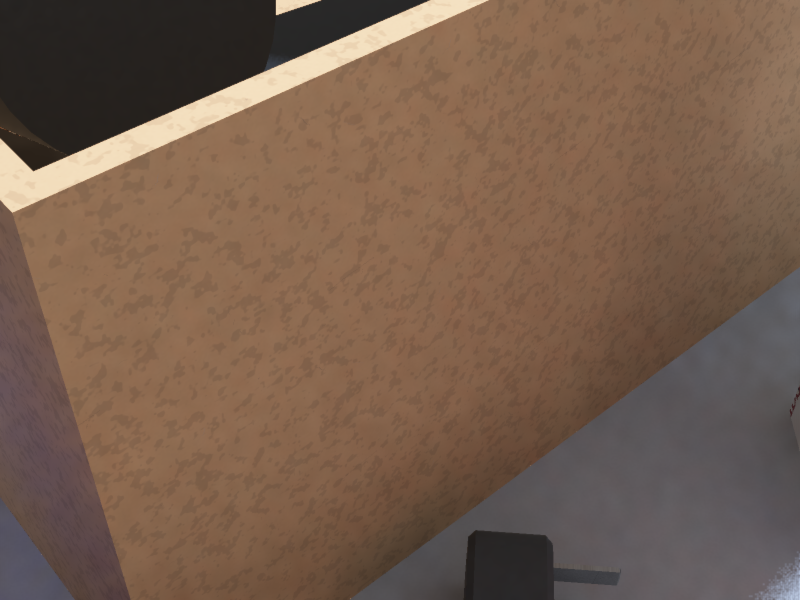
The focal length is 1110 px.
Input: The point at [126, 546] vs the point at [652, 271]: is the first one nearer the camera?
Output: yes
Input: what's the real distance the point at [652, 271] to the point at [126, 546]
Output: 6.8 inches
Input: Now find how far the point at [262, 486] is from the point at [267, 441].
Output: 0.6 inches
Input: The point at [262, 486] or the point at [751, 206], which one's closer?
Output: the point at [262, 486]
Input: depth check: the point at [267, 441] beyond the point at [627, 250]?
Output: no
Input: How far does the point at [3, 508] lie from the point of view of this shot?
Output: 13.0 inches
